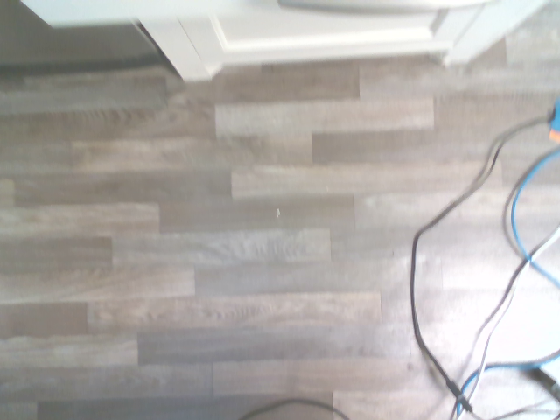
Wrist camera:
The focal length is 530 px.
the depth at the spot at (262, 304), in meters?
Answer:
Its depth is about 1.06 meters.
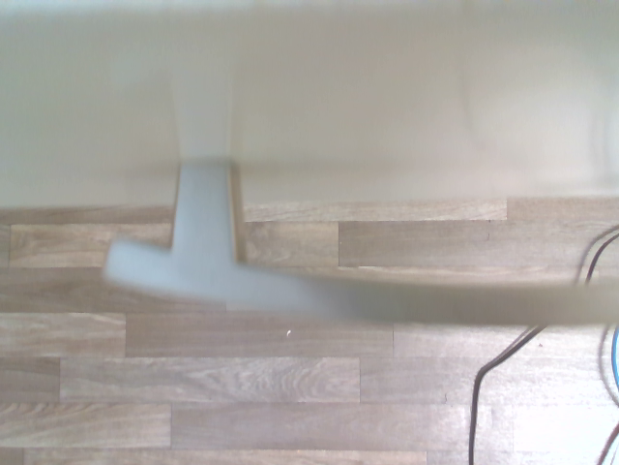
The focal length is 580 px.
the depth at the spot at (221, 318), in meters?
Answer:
Its depth is about 0.86 meters.
